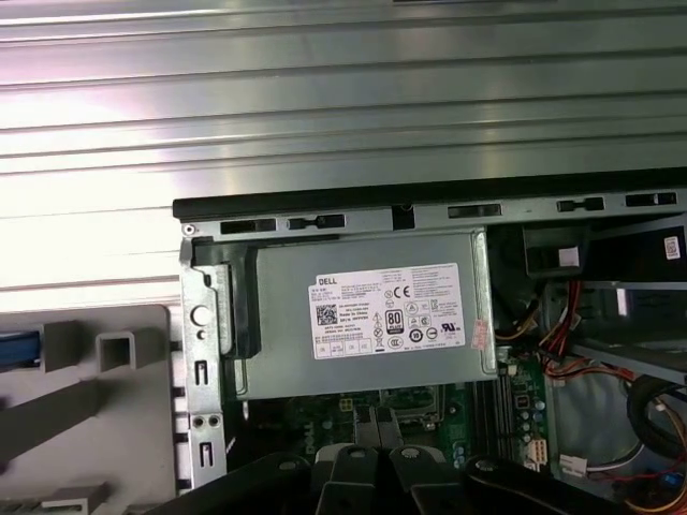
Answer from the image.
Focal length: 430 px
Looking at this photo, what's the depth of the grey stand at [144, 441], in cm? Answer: 36.0
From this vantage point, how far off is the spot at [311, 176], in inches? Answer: 14.9
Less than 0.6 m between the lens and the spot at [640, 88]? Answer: yes
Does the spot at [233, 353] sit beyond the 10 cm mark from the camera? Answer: yes
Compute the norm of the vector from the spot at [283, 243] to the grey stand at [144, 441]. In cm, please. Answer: 25.9
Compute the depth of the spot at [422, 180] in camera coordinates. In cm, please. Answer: 38.2
